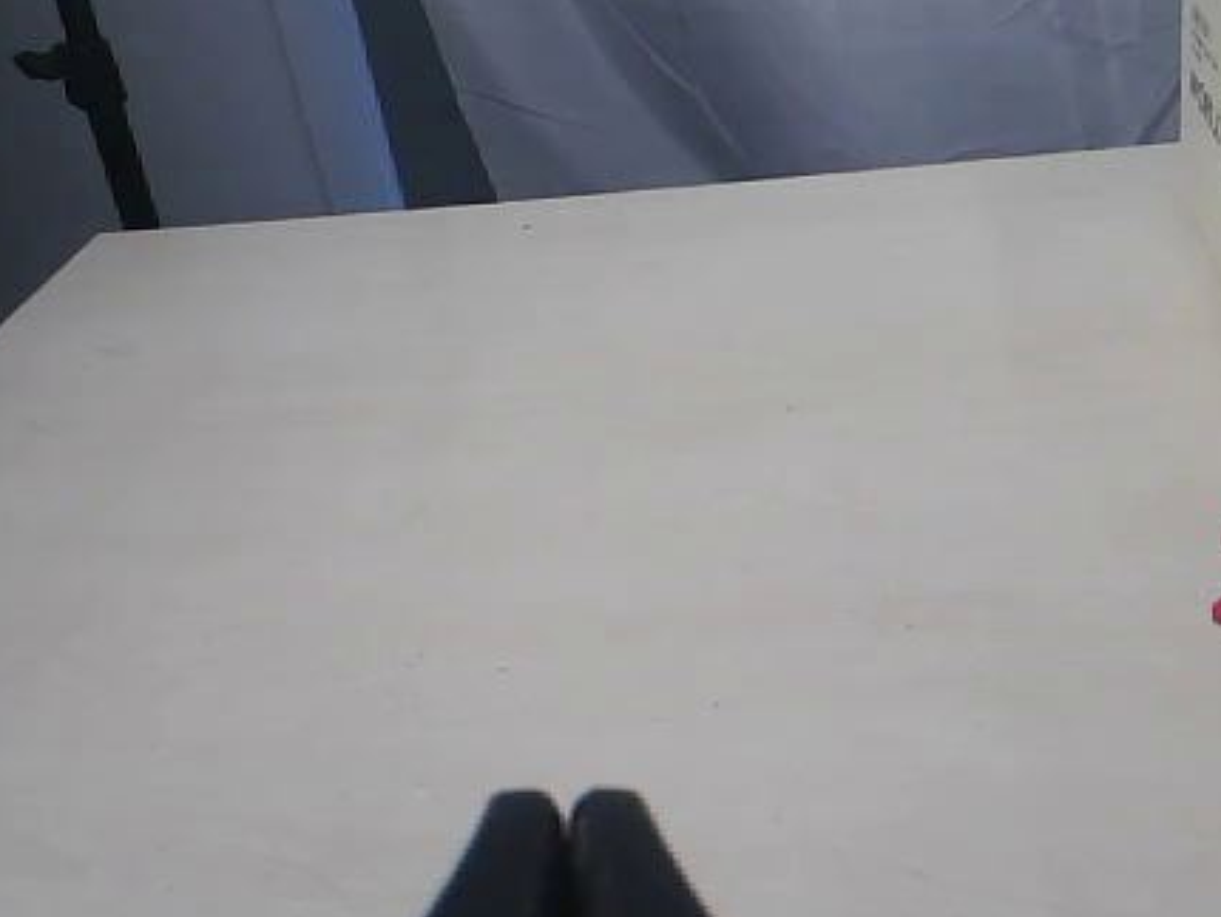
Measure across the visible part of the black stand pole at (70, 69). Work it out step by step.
Physical span: about 4.2 cm
Edge pixels: (40, 80), (112, 56)
Span in pixels = sqrt((112 - 40)^2 + (80 - 56)^2) = 76 px
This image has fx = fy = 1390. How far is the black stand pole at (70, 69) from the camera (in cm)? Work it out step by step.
Depth = focal length * physical span / span in pixels = 1390 * 4.2 / 76 = 76.8 cm
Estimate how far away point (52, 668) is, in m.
0.439
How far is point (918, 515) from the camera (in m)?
0.431
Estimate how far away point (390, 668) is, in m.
0.412
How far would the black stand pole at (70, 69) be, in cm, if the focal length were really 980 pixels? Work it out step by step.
Depth = focal length * physical span / span in pixels = 980 * 4.2 / 76 = 54.2 cm
